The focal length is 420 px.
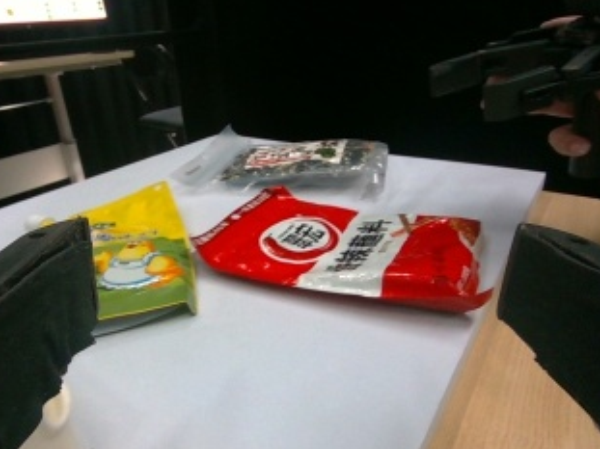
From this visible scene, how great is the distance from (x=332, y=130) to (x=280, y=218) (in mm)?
803

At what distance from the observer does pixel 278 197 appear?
431 millimetres

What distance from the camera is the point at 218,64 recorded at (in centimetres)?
141.3

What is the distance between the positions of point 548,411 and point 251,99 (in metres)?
1.262

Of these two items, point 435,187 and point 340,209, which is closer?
point 340,209

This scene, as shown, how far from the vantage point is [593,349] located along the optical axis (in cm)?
7.5

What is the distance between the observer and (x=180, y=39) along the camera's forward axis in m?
1.405

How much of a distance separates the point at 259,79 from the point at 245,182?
0.911m

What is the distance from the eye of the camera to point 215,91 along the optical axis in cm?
146.3

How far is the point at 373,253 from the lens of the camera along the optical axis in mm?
324

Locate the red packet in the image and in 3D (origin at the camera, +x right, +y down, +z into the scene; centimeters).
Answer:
[342, 245], at (3.4, 1.7, 35.2)

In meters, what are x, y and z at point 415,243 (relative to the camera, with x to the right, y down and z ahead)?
(0.086, 0.014, 0.324)

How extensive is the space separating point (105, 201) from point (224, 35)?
3.435 feet

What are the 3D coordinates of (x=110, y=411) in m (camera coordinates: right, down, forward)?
(-0.098, 0.097, 0.207)

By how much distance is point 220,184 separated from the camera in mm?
489

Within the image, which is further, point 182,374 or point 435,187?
point 435,187

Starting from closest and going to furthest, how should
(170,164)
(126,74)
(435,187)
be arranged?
(435,187) → (170,164) → (126,74)

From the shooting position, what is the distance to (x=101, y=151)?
217.8cm
